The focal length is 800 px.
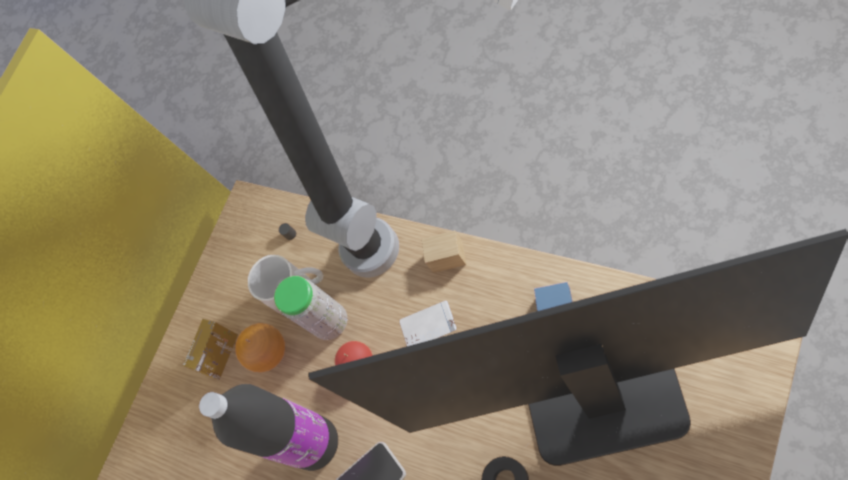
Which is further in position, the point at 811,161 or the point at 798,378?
the point at 811,161

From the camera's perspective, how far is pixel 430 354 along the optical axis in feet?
2.817

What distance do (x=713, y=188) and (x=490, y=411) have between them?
1.098 meters

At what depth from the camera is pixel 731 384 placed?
1127mm

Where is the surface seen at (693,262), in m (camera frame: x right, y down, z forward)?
(0.645, 0.054, 1.905)

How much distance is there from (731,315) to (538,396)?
29.9 cm

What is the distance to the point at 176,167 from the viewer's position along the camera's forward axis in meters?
1.523

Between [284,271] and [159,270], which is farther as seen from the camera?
[159,270]

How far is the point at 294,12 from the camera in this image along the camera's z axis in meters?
2.628

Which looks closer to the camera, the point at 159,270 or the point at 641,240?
the point at 159,270

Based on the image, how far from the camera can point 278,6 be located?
36.21 inches

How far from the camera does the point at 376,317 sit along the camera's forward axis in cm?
133.8

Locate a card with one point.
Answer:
[428,324]

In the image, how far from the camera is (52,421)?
138.7cm

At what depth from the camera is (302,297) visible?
1221 millimetres

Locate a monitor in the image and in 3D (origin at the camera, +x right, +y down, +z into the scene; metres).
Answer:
(579, 344), at (0.179, 0.120, 0.916)

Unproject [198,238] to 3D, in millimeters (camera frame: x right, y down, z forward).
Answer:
(-461, -3, 1626)

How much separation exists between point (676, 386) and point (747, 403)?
9.6 centimetres

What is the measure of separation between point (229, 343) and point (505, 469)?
53.2cm
